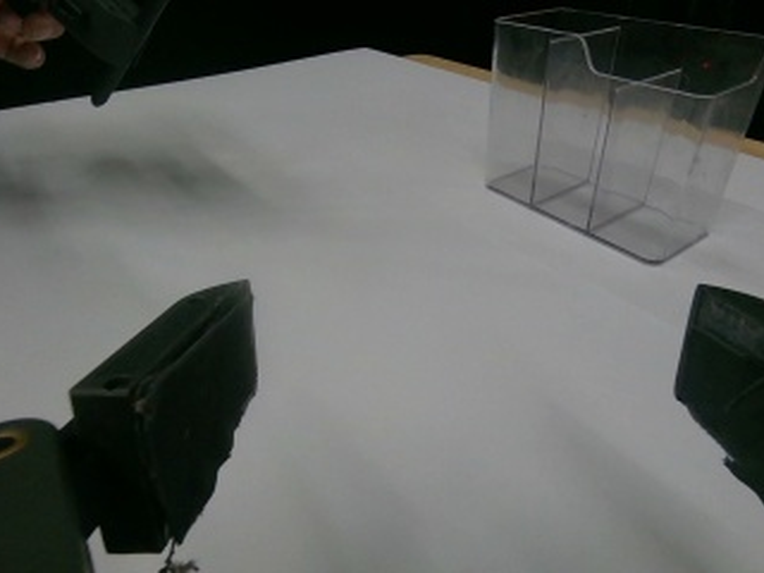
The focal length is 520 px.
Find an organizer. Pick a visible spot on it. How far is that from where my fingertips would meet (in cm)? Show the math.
Where the fingertips would meet: at (455, 316), depth ~ 11.2 cm
Organizer: at (624, 94), depth ~ 24.1 cm
Forward = object depth - fingertip depth = 24.1 - 11.2 = 12.9 cm
Right of the fingertips ~ 8.9 cm
Down from the fingertips ~ -9.6 cm
Straight-line distance = sqrt(forward**2 + right**2 + down**2) = sqrt(12.9**2 + 8.9**2 + (-9.6)**2) = 18.4 cm
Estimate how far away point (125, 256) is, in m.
0.283
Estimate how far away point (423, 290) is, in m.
0.252
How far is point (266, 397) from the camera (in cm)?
19.9
